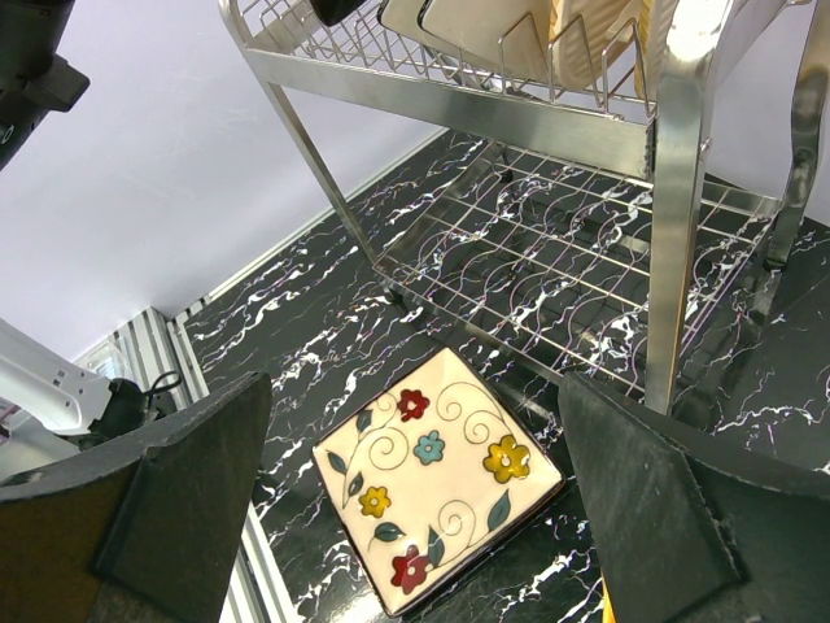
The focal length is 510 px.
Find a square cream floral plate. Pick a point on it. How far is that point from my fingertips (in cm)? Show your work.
Where the fingertips would meet: pixel (413, 383), depth ≈ 14.9 cm
Square cream floral plate: pixel (431, 473), depth ≈ 53.4 cm
Forward = object depth − fingertip depth = 53.4 − 14.9 = 38.5 cm
Right of the fingertips ≈ 1.4 cm
Down from the fingertips ≈ 14.5 cm
Distance = √(forward² + right² + down²) = √(38.5² + 1.4² + 14.5²) = 41.2 cm
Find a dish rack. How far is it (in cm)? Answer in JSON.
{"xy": [584, 247], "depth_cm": 64.9}
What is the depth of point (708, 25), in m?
0.18
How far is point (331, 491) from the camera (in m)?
0.55
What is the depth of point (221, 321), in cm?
80.5
